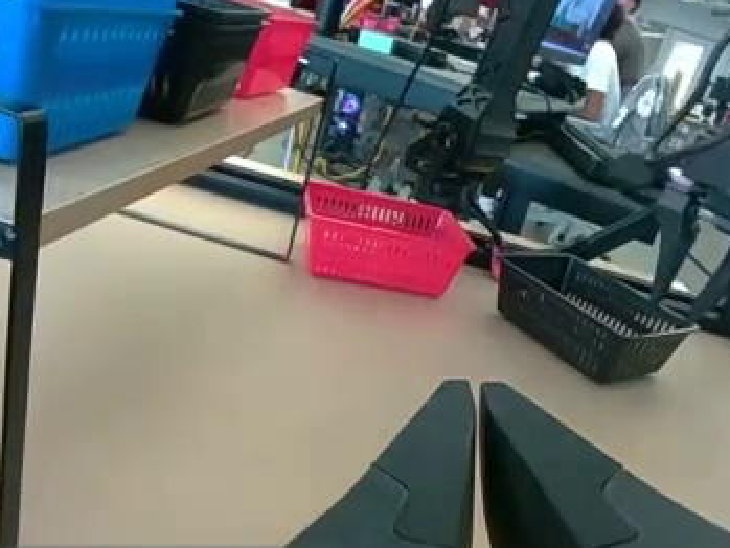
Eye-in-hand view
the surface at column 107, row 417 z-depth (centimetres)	37.9
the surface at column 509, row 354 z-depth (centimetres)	56.5
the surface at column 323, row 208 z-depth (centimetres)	67.5
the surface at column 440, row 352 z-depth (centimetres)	54.0
